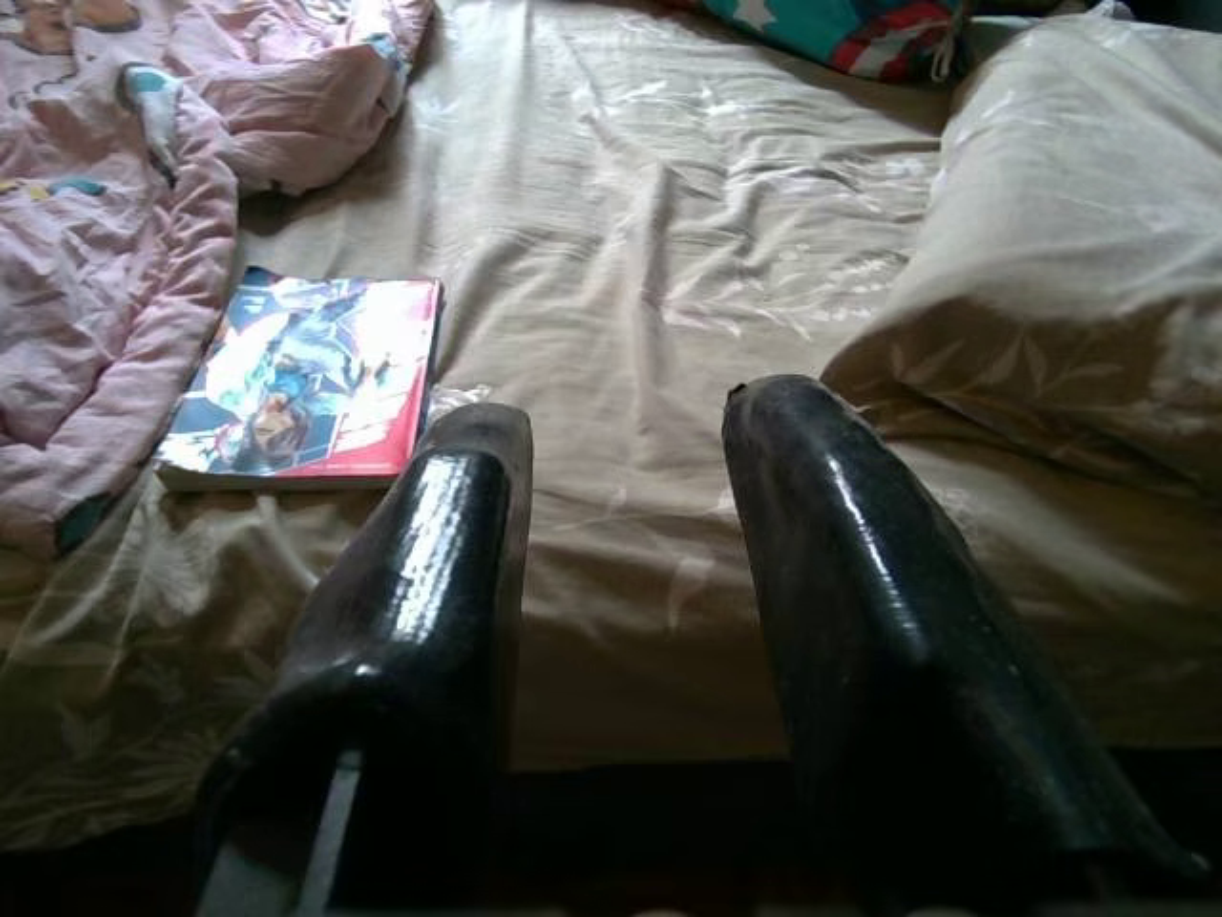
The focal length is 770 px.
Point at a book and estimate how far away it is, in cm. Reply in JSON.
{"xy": [302, 400], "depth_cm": 51.6}
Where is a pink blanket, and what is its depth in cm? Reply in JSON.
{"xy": [146, 109], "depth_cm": 63.3}
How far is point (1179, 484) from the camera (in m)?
0.496
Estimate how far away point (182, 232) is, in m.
0.601
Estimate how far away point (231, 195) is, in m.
0.633
